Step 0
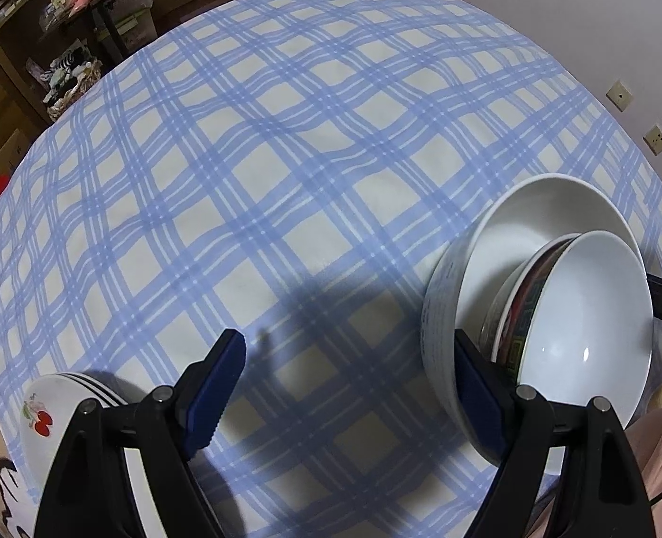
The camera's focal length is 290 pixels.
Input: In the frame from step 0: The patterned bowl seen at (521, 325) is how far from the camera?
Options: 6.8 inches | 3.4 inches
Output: 3.4 inches
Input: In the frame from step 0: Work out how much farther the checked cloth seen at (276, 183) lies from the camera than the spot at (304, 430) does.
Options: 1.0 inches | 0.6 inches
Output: 1.0 inches
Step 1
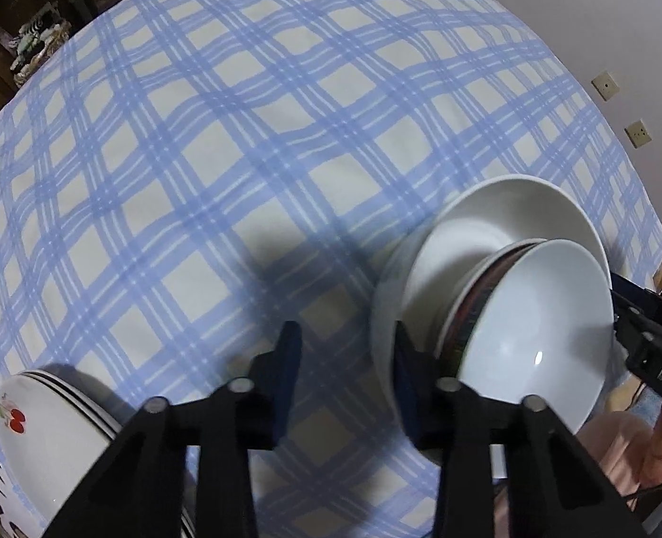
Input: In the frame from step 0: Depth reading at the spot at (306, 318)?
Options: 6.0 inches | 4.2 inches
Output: 6.0 inches
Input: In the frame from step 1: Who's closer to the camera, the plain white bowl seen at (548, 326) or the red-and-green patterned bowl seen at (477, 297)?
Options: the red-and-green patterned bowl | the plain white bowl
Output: the red-and-green patterned bowl
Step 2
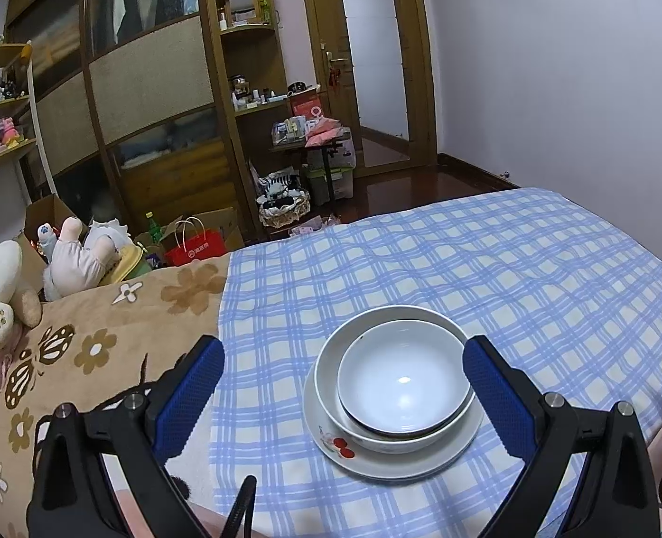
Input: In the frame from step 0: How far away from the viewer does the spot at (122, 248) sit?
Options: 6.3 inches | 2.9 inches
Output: 6.3 inches
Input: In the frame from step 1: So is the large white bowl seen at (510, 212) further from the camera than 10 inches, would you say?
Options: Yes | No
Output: No
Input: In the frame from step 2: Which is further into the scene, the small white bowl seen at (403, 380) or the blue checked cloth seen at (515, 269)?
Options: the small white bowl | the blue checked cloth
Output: the blue checked cloth
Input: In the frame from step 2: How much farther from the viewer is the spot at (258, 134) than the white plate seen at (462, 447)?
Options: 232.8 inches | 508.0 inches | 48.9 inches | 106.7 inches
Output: 48.9 inches
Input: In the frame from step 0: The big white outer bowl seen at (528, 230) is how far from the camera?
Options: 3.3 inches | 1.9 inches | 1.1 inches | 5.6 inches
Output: 5.6 inches
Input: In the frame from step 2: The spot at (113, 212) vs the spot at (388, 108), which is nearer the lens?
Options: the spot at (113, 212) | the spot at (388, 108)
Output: the spot at (113, 212)
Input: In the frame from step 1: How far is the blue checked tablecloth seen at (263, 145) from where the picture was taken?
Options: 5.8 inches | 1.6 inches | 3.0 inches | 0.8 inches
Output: 5.8 inches
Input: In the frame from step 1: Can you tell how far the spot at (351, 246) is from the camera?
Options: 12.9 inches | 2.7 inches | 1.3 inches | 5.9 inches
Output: 5.9 inches
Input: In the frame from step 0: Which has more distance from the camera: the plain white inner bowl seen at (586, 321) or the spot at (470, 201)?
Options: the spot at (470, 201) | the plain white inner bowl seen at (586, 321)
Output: the spot at (470, 201)
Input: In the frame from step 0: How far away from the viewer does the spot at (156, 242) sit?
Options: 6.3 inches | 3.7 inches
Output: 6.3 inches
